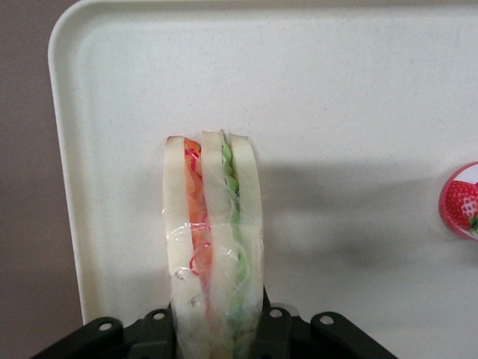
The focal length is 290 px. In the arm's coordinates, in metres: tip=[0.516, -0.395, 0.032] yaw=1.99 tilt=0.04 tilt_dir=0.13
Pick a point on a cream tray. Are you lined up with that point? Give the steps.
Cream tray: at (359, 98)
Going straight down, the gripper lands at: (219, 276)
Gap right in the image ~ 0.083 m
Gap up in the image ~ 0.098 m
Image right, in the arm's axes = (cos(yaw), sin(yaw)) = (cos(1.99), sin(1.99)) = (-0.407, 0.913)
Image up, in the arm's axes = (-sin(yaw), cos(yaw)) = (-0.913, -0.407)
Move = gap right * image right + gap up * image up = 0.083 * (-0.407, 0.913) + 0.098 * (-0.913, -0.407) = (-0.123, 0.036) m
Target = tip + move = (0.516, -0.395) + (-0.123, 0.036) = (0.393, -0.359) m
Distance to move = sqrt((-0.123)**2 + 0.036**2) = 0.128 m
Lined up (within 0.02 m)? 0.128 >= 0.02, so no
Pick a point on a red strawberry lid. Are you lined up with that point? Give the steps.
Red strawberry lid: at (461, 200)
Going straight down, the gripper lands at: (219, 276)
Gap right in the image ~ 0.143 m
Gap up in the image ~ 0.038 m
Image right, in the arm's axes = (cos(yaw), sin(yaw)) = (cos(1.99), sin(1.99)) = (-0.407, 0.913)
Image up, in the arm's axes = (-sin(yaw), cos(yaw)) = (-0.913, -0.407)
Move = gap right * image right + gap up * image up = 0.143 * (-0.407, 0.913) + 0.038 * (-0.913, -0.407) = (-0.093, 0.115) m
Target = tip + move = (0.516, -0.395) + (-0.093, 0.115) = (0.423, -0.280) m
Distance to move = sqrt((-0.093)**2 + 0.115**2) = 0.148 m
Lined up (within 0.02 m)? 0.148 >= 0.02, so no
